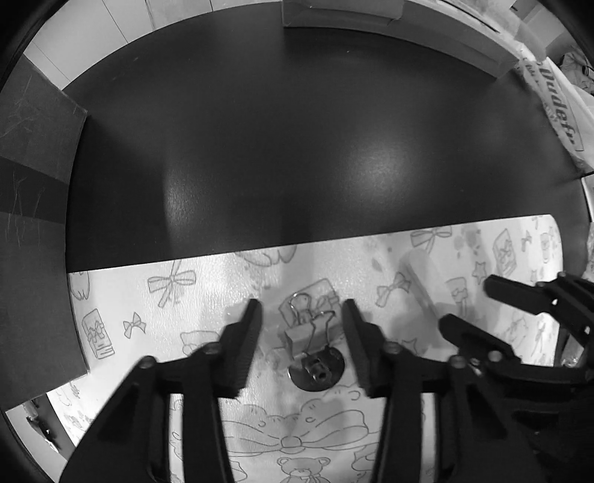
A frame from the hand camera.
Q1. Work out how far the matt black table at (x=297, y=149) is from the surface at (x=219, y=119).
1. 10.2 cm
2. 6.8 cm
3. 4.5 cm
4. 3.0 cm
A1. 2. 6.8 cm

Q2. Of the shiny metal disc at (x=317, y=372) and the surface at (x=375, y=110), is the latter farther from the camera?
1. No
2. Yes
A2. 2. Yes

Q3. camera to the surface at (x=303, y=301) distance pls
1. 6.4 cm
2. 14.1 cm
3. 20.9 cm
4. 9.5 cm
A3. 2. 14.1 cm

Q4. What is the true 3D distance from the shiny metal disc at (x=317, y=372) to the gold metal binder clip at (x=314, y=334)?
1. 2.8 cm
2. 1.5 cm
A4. 1. 2.8 cm

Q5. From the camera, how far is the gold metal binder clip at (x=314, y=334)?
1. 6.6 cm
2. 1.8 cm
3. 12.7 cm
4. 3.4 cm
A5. 3. 12.7 cm

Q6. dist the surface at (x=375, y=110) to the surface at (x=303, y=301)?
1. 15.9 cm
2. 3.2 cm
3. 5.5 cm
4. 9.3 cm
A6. 1. 15.9 cm

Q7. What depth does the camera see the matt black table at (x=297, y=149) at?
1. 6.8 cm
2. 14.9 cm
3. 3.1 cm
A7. 2. 14.9 cm

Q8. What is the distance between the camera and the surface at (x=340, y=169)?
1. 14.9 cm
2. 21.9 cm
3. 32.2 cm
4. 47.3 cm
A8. 1. 14.9 cm

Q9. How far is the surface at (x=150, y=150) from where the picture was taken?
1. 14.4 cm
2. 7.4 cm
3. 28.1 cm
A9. 1. 14.4 cm

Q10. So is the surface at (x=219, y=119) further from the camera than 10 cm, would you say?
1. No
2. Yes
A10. 2. Yes

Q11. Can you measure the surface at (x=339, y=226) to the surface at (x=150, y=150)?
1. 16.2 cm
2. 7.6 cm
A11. 1. 16.2 cm

